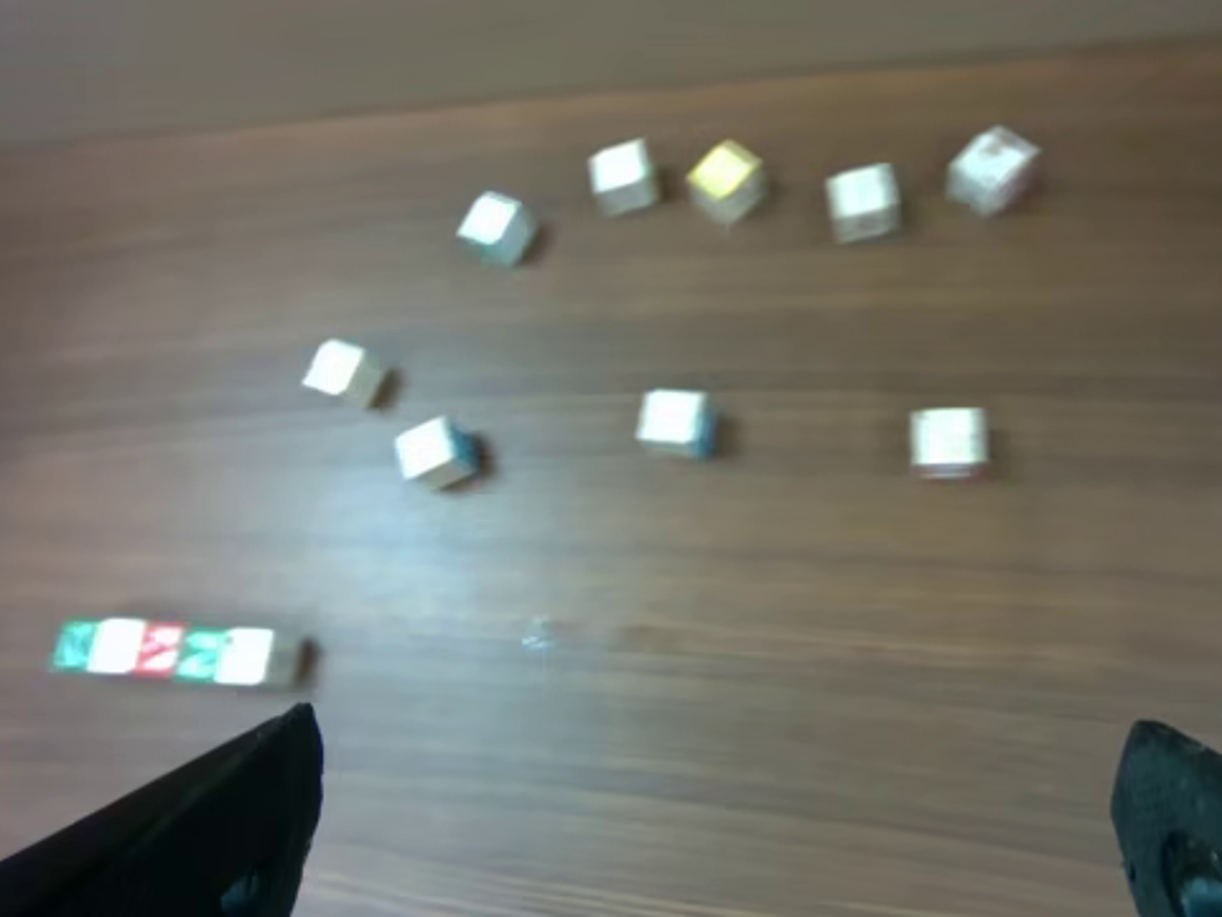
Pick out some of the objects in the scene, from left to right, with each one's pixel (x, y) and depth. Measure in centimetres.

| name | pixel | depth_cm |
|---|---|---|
| green cube | [72, 650] | 49.1 |
| green cube | [202, 650] | 47.5 |
| white cube | [250, 655] | 46.9 |
| white cube | [342, 370] | 51.6 |
| white cube | [434, 454] | 48.6 |
| white cube | [497, 227] | 52.9 |
| white cube | [625, 179] | 52.1 |
| white cube | [670, 421] | 46.3 |
| white cube | [729, 182] | 50.5 |
| white cube | [864, 202] | 48.4 |
| white cube | [945, 441] | 43.3 |
| white cube | [999, 164] | 47.5 |

